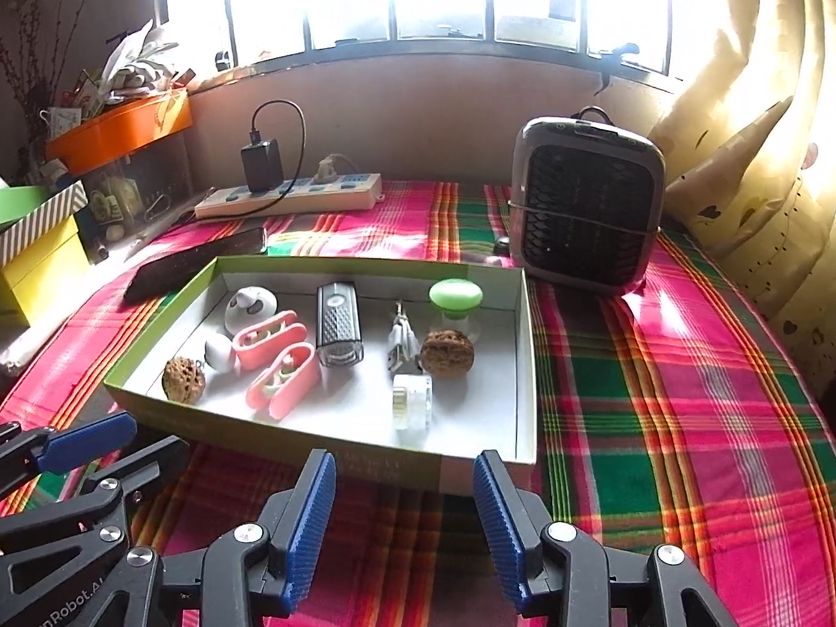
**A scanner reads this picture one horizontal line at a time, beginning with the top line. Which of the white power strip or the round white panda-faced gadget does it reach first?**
The white power strip.

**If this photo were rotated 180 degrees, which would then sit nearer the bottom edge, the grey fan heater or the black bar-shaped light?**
The grey fan heater.

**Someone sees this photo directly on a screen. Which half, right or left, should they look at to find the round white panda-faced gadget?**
Left.

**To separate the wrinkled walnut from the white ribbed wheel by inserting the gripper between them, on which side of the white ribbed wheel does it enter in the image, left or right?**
Left.

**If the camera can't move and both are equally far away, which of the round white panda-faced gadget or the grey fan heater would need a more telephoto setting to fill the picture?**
The round white panda-faced gadget.

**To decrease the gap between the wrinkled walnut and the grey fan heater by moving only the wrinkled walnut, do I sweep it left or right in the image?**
Right.

